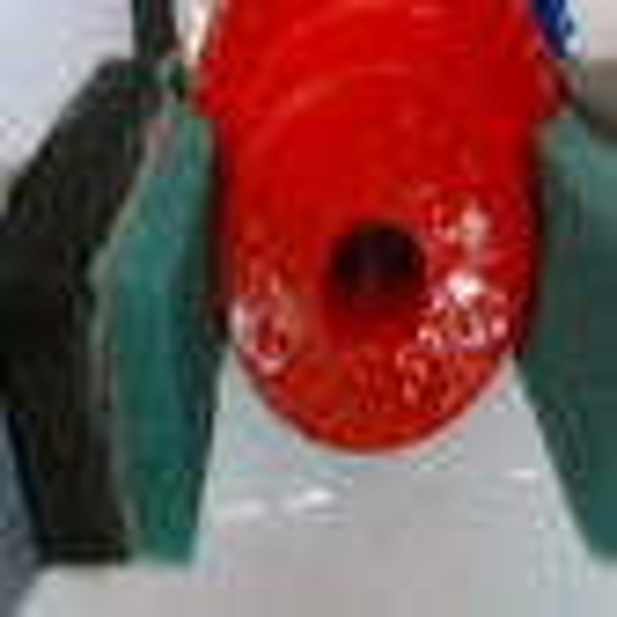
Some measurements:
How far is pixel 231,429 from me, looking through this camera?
31.2 cm

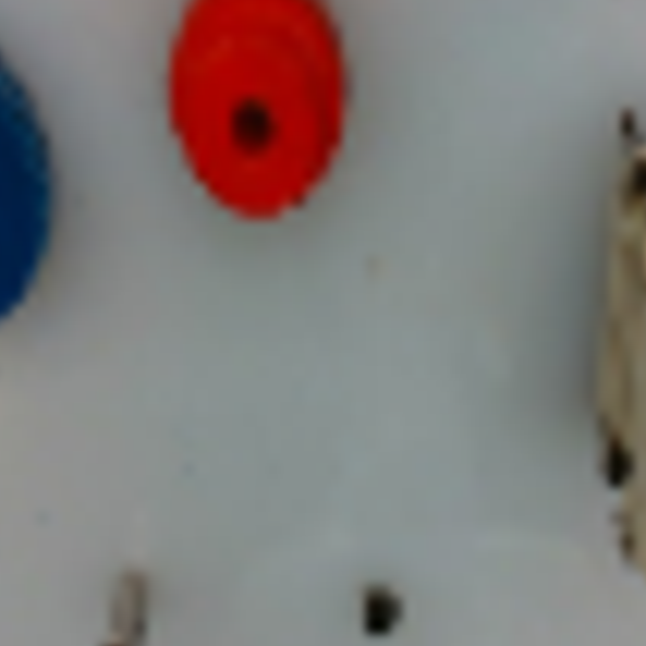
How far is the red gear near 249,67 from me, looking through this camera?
24.3 cm

